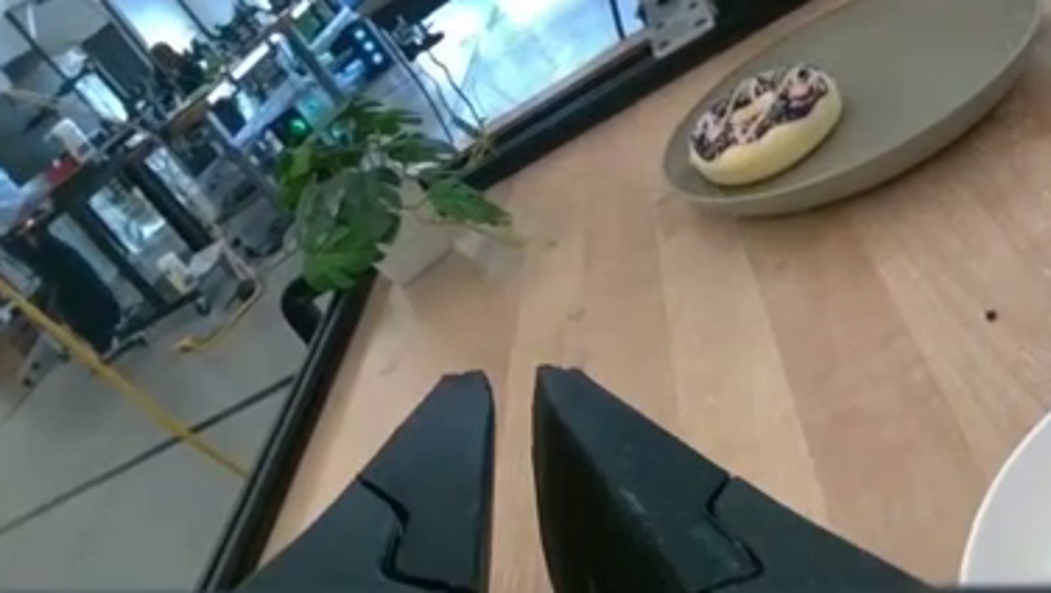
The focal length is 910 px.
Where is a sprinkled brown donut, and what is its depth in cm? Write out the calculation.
Location: (764, 121)
Edge pixels: (702, 175), (827, 77)
Span in the image = √((827 - 702)² + (175 - 77)²) = 159 px
Actual span ≈ 7.6 cm
Distance from the camera = focal length · actual span / span in the image = 910 · 7.6 / 159 = 43.5 cm
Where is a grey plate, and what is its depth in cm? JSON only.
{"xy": [943, 51], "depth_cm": 44.4}
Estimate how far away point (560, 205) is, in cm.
60.4
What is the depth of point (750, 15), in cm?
63.5
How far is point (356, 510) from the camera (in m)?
0.069
